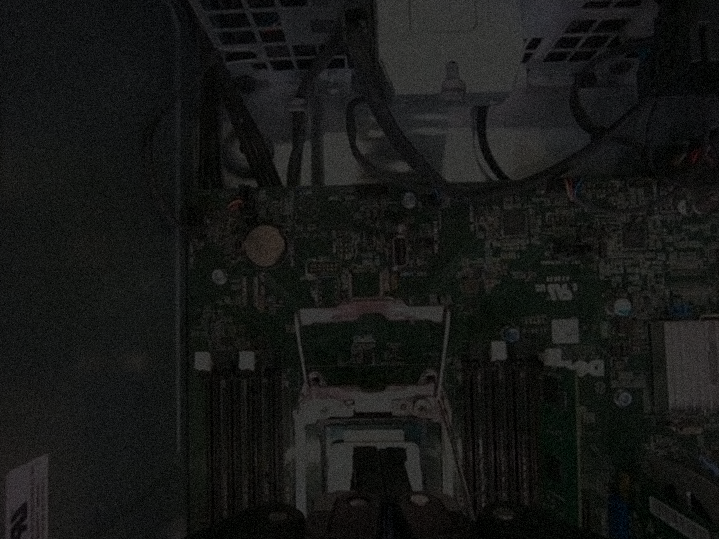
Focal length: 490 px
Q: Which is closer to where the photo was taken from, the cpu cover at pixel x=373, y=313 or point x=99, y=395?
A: Point x=99, y=395
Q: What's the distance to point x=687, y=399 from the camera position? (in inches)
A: Approximately 8.7 in
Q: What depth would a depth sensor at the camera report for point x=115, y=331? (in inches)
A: Approximately 6.9 in
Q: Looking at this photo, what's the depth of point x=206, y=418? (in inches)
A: Approximately 9.1 in
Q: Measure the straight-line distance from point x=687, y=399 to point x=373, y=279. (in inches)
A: Approximately 6.1 in
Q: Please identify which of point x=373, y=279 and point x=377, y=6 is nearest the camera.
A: Point x=377, y=6
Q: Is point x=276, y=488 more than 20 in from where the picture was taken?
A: No
